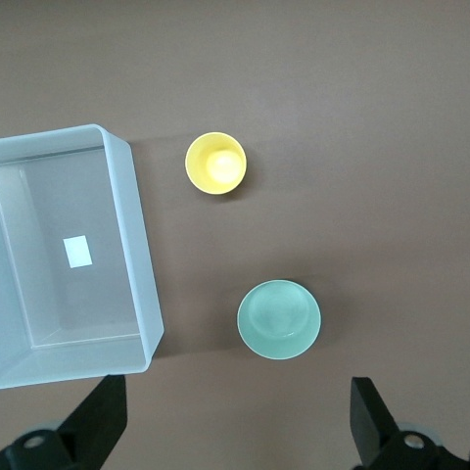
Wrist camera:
quick one: gripper goes right, does it move away from the pale green bowl @ <279, 312>?
1: Yes 2: No
2
Could you check whether the yellow cup is right or left of the gripper in this image?
1: right 2: left
2
which way vertically in the image should the gripper go to back away from the yellow cup, down or up?
1: down 2: up
1
Quick one: in the image, is the pale green bowl @ <279, 312> down or up from the yellow cup?
1: up 2: down
2
